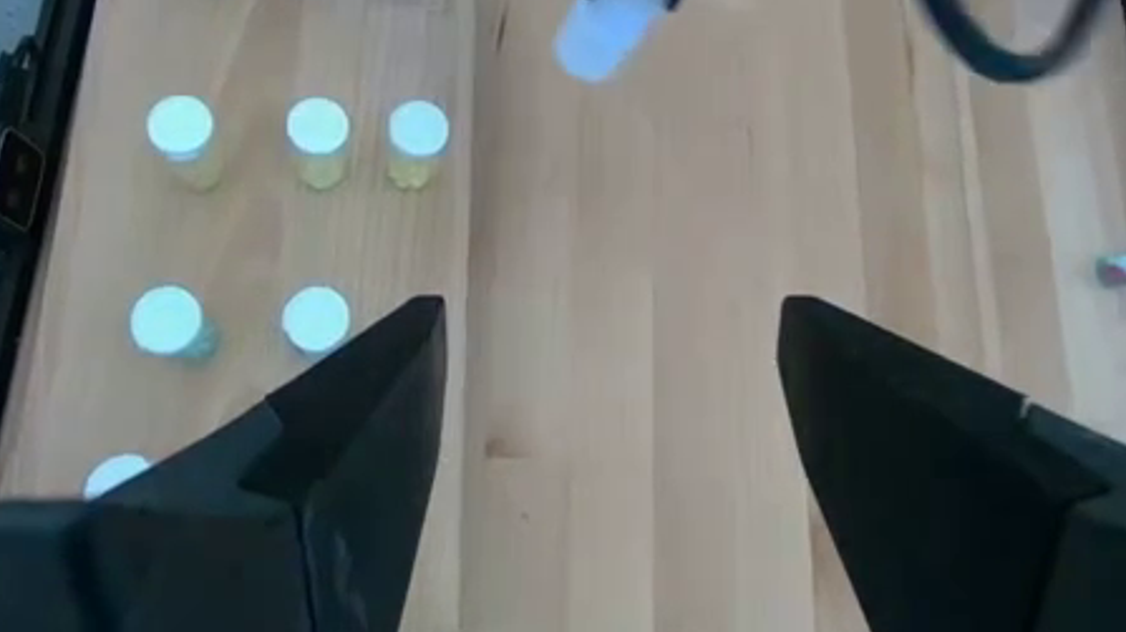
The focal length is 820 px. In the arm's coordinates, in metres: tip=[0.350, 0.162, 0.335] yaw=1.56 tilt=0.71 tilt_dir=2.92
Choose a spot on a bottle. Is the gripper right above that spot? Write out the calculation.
Bottle: pixel (600, 31)
Spot straight below the gripper: (426, 452)
Error right in the picture ≈ 0.055 m
Error up in the picture ≈ 0.161 m
Picture right, in the arm's axes = (cos(yaw), sin(yaw)) = (cos(1.56), sin(1.56)) = (0.011, 1.000)
Picture up, in the arm's axes = (-sin(yaw), cos(yaw)) = (-1.000, 0.011)
Move = error right * picture right + error up * picture up = 0.055 * (0.011, 1.000) + 0.161 * (-1.000, 0.011) = (-0.160, 0.057) m
New position = tip + move = (0.350, 0.162) + (-0.160, 0.057) = (0.190, 0.219) m
Length of the move = sqrt((-0.160)^2 + 0.057^2) = 0.170 m
Lined up (within 0.02 m)? 0.170 >= 0.02, so no
